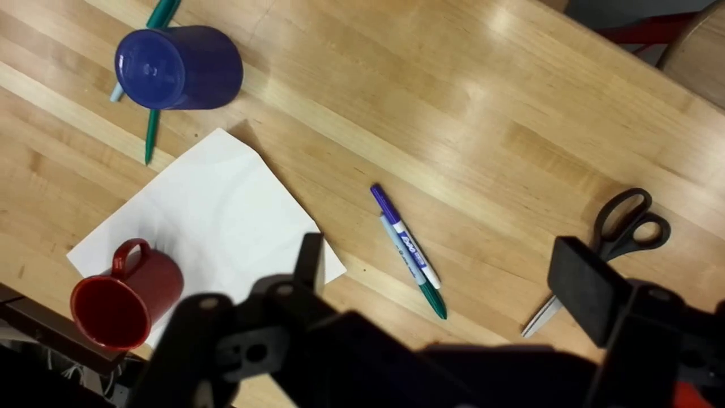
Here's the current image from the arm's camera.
Q: Would you say the blue cup at (x=179, y=72) is wider than 0.03 m?
A: yes
Q: Need to know the nearer one: the green pen at (x=429, y=290) or the blue cup at (x=179, y=72).
A: blue cup
Q: Quick question, how long is the blue cup at (x=179, y=72) (m)? No need to be exact. Digits only.
A: 0.11
Q: Estimate depth: the red mug at (x=122, y=299). Report lengths in m. No need to be exact. Digits only.
A: 0.49
Q: How far is the purple marker at (x=388, y=210) to the blue cup at (x=179, y=72) (m)? No need to be exact. Digits only.
A: 0.23
